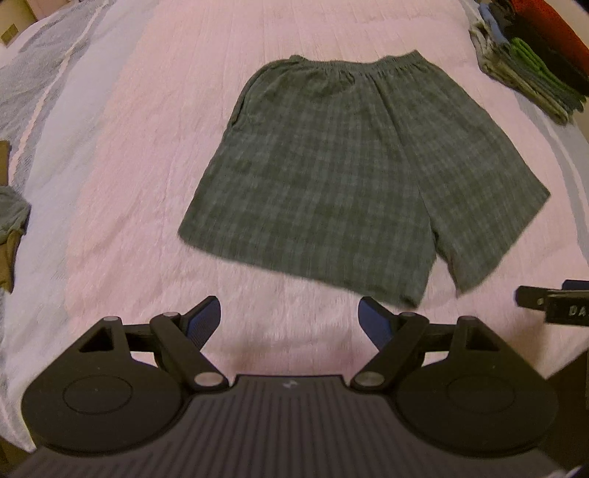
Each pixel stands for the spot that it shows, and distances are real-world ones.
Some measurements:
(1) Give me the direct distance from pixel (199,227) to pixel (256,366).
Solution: My estimate is 6.7 inches.
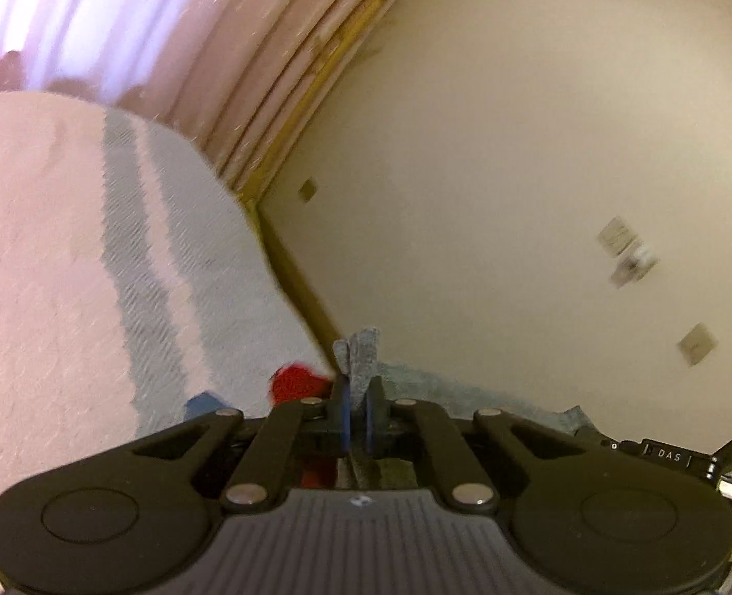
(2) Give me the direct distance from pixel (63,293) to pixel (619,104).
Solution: My estimate is 50.3 inches.
